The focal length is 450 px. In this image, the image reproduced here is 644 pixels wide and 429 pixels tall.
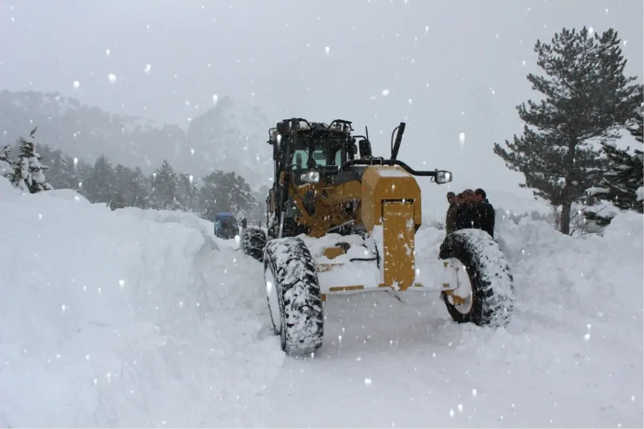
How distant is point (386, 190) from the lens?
4414 mm

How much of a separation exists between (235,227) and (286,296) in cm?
2935

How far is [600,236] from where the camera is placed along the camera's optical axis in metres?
8.20

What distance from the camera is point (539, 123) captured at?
53.2ft

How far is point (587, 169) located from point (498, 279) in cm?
1326

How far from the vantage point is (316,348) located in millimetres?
4461

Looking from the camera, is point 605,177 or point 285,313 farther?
point 605,177

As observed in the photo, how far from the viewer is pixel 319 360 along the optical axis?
179 inches

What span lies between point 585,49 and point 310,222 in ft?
45.5

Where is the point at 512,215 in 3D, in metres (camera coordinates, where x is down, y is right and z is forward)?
(0.03, 4.82, 11.52)

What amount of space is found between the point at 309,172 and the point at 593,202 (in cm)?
1363

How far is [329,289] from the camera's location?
4.67 m

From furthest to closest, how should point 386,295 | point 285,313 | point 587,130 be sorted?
point 587,130 > point 386,295 > point 285,313

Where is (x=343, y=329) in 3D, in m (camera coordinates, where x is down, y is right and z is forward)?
(1.43, 0.27, 5.63)

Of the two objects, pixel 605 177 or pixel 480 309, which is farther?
pixel 605 177

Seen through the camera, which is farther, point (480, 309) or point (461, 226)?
point (461, 226)

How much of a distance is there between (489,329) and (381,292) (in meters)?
2.48

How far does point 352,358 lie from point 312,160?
4.19 metres

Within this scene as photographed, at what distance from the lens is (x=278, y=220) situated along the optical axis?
8391 mm

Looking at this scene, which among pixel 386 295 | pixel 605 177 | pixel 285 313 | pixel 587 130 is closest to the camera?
pixel 285 313

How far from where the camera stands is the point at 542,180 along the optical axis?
1596 centimetres

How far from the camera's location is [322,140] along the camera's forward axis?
8.20 meters

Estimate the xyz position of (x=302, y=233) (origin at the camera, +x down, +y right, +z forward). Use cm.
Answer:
(32, -33, 762)
